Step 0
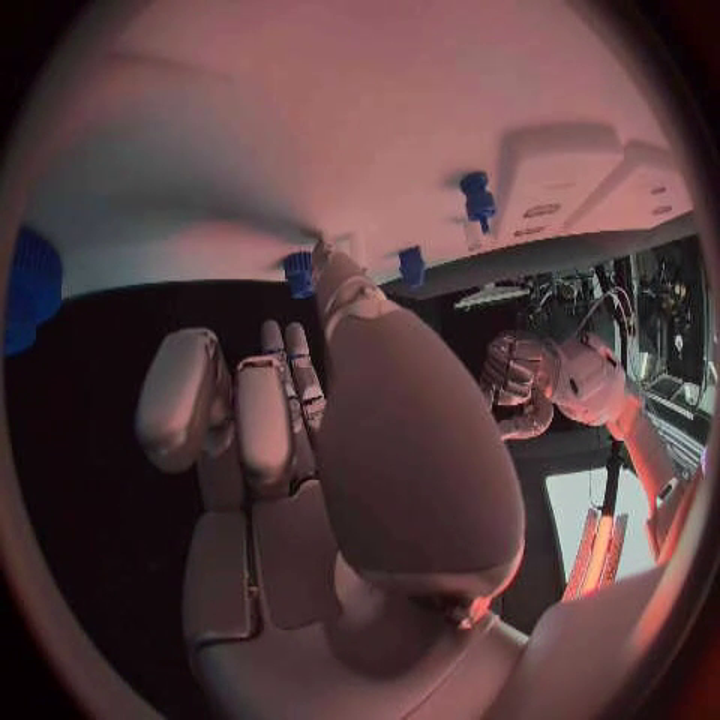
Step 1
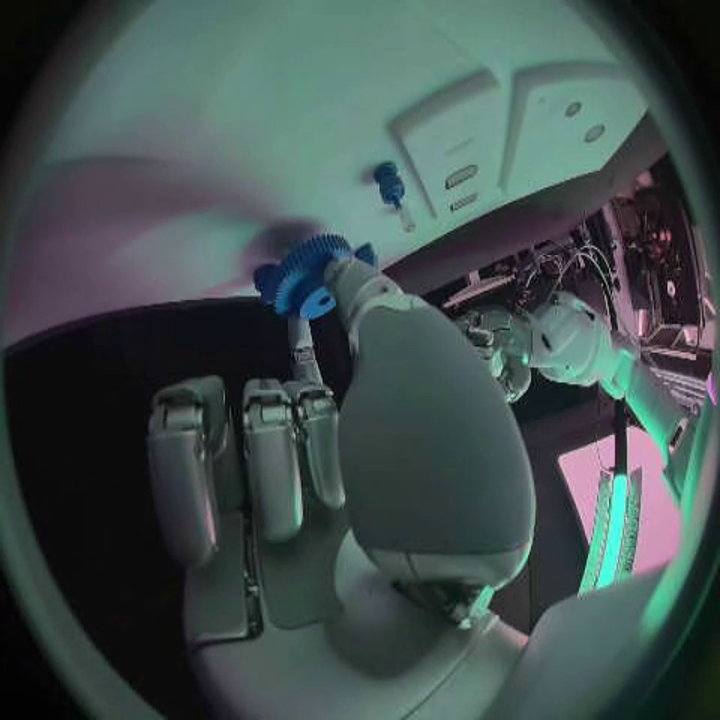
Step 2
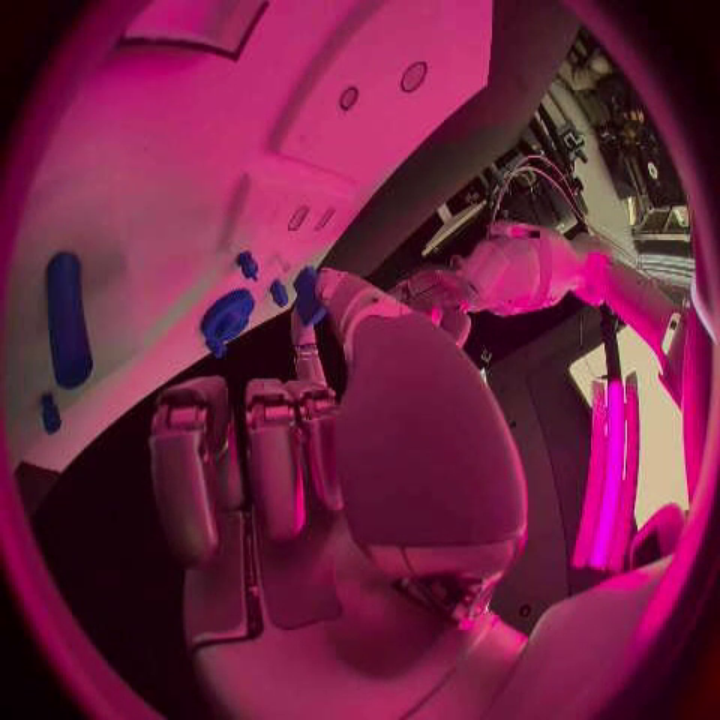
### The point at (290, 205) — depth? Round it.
Depth: 0.12 metres.

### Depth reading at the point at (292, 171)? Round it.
Roughly 0.10 metres from the viewpoint.

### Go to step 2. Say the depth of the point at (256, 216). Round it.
It's about 0.11 metres away.

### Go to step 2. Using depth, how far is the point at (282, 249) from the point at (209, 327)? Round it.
About 0.09 metres apart.

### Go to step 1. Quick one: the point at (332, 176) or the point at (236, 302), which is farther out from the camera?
The point at (236, 302) sits farther back.

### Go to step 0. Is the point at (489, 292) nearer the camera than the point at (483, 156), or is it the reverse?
The closer one is the point at (483, 156).

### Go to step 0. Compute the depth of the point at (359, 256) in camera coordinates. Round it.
It's about 0.11 metres away.

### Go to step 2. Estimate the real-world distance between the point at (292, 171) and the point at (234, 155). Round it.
roughly 0.04 metres

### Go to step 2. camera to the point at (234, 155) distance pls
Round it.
It's about 0.07 metres away.

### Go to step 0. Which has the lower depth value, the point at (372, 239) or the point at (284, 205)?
The point at (284, 205) is nearer.

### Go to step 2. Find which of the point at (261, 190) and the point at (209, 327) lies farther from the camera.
The point at (209, 327) is the more distant one.

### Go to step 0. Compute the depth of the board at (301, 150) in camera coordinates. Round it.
Roughly 0.05 metres from the viewpoint.

